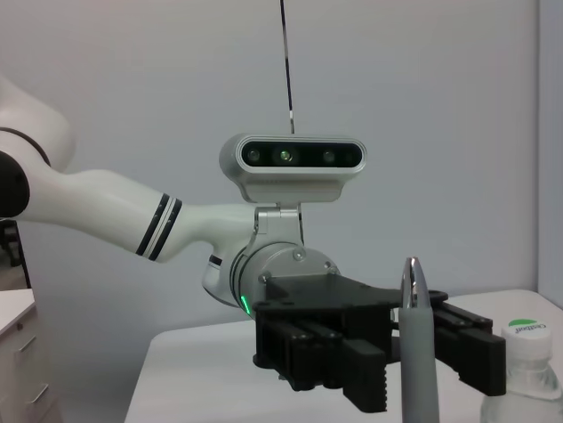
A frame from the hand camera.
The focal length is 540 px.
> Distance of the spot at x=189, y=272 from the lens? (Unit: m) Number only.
0.802
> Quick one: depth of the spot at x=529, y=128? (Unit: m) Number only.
0.784
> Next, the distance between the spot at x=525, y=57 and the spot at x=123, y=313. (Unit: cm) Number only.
68.3
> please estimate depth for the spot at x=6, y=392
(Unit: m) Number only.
1.173
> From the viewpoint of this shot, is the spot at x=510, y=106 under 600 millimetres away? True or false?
False
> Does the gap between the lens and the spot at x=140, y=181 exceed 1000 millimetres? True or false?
False
